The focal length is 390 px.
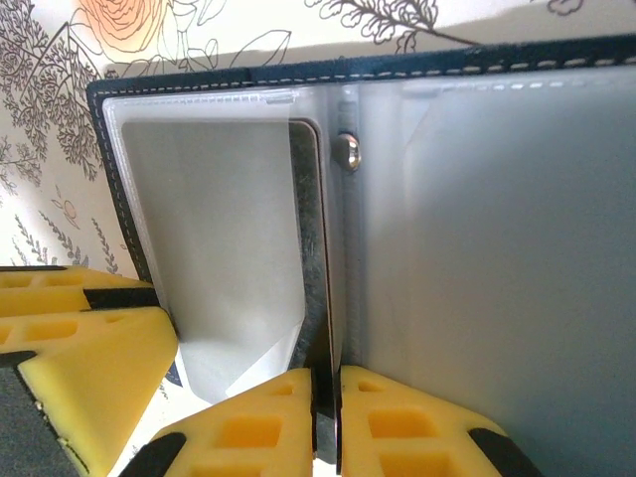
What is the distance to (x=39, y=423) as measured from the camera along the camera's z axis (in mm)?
80

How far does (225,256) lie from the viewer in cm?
9.5

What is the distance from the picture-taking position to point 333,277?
79 mm

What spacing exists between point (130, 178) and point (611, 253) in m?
0.11

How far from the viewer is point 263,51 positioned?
79 mm

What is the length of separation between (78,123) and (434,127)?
119 millimetres

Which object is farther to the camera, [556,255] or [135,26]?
[135,26]

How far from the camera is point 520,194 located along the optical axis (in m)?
0.06

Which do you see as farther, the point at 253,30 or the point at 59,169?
the point at 59,169

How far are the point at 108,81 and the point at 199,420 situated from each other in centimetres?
8.6

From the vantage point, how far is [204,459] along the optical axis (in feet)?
0.18

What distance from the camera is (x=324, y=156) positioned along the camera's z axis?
7.0 cm

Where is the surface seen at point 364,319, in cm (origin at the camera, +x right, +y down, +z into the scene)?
(0.9, 1.7, 8.3)

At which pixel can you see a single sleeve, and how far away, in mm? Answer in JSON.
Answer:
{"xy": [328, 298], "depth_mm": 81}

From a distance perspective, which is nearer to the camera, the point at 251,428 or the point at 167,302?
the point at 251,428

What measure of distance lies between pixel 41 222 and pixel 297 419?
0.16 metres

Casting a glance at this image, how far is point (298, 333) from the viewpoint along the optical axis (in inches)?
3.51

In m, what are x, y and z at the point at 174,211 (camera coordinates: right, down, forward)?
(-0.038, -0.007, 0.100)
